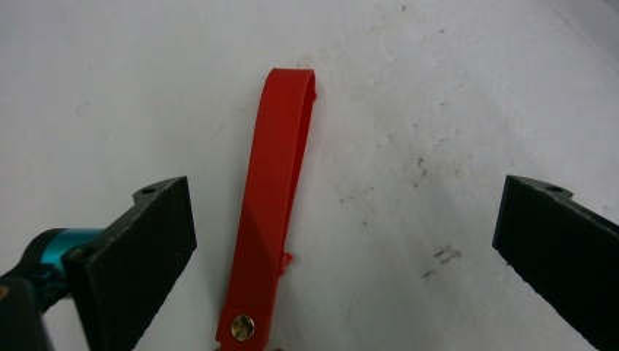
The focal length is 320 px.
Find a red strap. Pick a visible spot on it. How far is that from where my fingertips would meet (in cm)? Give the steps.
Where the fingertips would meet: at (334, 193), depth ≈ 11.2 cm
Red strap: at (273, 198), depth ≈ 11.3 cm
Ahead = object depth - fingertip depth = 11.3 - 11.2 = 0.1 cm
Right of the fingertips ≈ -2.1 cm
Down from the fingertips ≈ 0.2 cm
Distance = √(ahead² + right² + down²) = √(0.1² + (-2.1)² + 0.2²) = 2.1 cm
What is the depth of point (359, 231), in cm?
11.8
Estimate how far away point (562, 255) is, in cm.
6.9
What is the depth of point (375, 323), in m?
0.108
